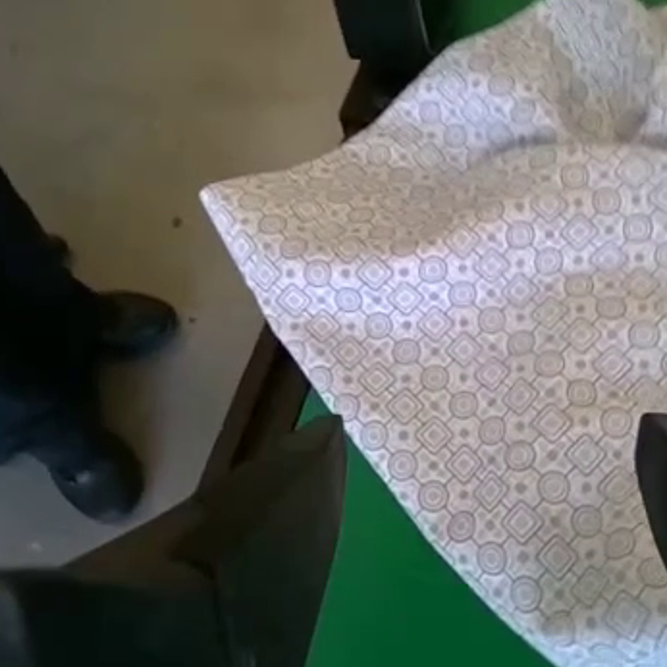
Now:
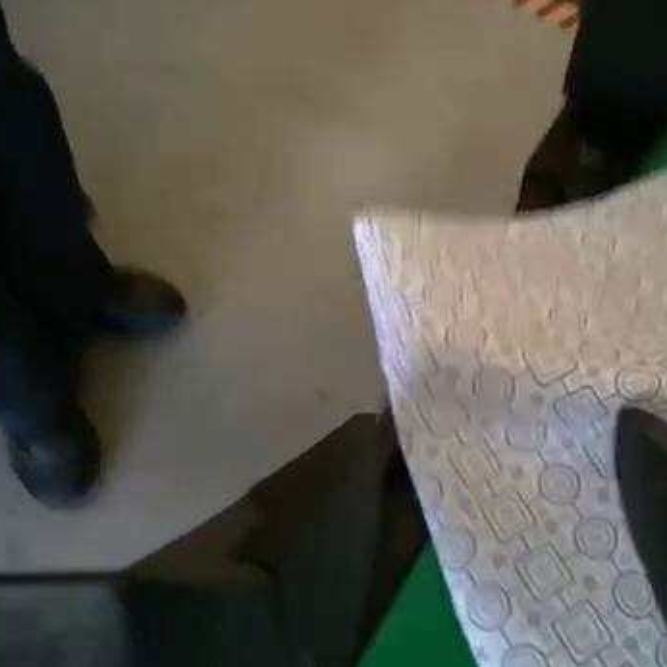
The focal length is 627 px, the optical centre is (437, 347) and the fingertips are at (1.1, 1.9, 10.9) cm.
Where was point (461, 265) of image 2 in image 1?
[282, 200]
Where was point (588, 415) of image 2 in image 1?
[380, 275]
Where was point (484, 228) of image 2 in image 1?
[296, 169]
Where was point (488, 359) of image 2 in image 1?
[310, 257]
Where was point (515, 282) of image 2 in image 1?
[322, 201]
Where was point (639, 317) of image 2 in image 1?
[411, 201]
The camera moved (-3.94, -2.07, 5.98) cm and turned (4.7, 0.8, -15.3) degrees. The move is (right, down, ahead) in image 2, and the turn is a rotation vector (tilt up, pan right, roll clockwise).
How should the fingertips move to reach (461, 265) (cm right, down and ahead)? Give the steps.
In image 1: (282, 200)
Lens distortion: small
Without the rotation = (282, 200) rotated by (-4.7, -0.8, 15.3) degrees = (313, 216)
Parallax in x = 313 − 461 = -148 px
Pixels from centre = 313 − 437 = -124 px
Depth = (focal length × move right − pixels from centre × move ahead) ÷ parallax = (627 × (-3.94) − (-124) × 5.98) ÷ (-148) = (-2470.38 − (-741.52)) ÷ (-148) = -1728.86 ÷ (-148) = 11.7 cm
Right of the camera = (x − centre x) × depth ÷ focal length = (461 − 437) × 11.7 ÷ 627 = 0.4 cm
Down from the camera = (y − centre y) × depth ÷ focal length = (265 − 347) × 11.7 ÷ 627 = -1.5 cm
From the fingertips = (right, down, depth) − fingertips = (0.4, -1.5, 11.7) − (1.1, 1.9, 10.9) = (-0.7, -3.4, 0.8) cm
Would closing now pinch that exact spot? no
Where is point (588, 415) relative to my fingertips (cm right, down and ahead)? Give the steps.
In image 1: (380, 275)
Lens distortion: small
Without the rotation = (380, 275) rotated by (-4.7, -0.8, 15.3) degrees = (386, 313)
Parallax in x = 386 − 588 = -202 px
Pixels from centre = 386 − 437 = -51 px
Depth = (focal length × move right − pixels from centre × move ahead) ÷ parallax = (627 × (-3.94) − (-51) × 5.98) ÷ (-202) = (-2470.38 − (-304.98)) ÷ (-202) = -2165.4 ÷ (-202) = 10.7 cm
Right of the camera = (x − centre x) × depth ÷ focal length = (588 − 437) × 10.7 ÷ 627 = 2.6 cm
Down from the camera = (y − centre y) × depth ÷ focal length = (415 − 347) × 10.7 ÷ 627 = 1.2 cm
From the fingertips = (right, down, depth) − fingertips = (2.6, 1.2, 10.7) − (1.1, 1.9, 10.9) = (1.5, -0.7, -0.2) cm
Would closing now pinch that exact spot? yes
